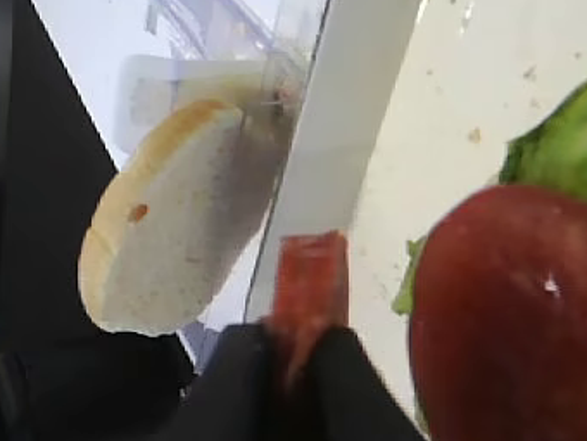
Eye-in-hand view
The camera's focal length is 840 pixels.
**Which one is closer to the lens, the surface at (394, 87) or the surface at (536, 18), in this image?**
surface at (536, 18)

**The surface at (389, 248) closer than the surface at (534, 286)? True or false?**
false

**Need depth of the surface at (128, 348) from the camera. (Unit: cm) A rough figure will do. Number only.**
49

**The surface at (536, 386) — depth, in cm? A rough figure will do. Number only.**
15

